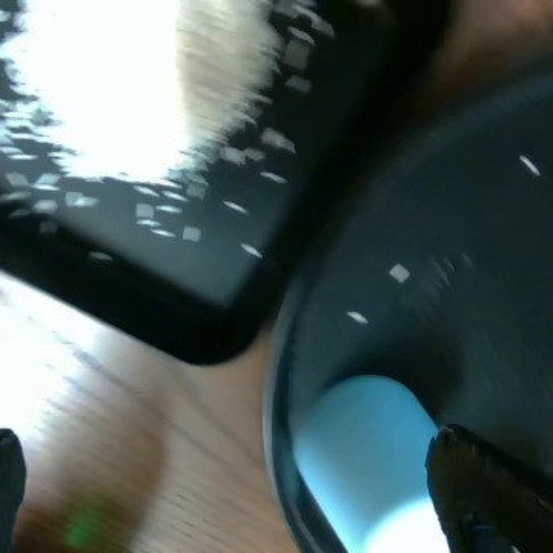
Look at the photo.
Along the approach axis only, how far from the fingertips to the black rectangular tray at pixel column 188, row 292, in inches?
5.7 in.
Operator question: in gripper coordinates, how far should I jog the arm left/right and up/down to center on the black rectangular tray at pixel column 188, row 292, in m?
Left: 0.019 m, then down: 0.041 m.
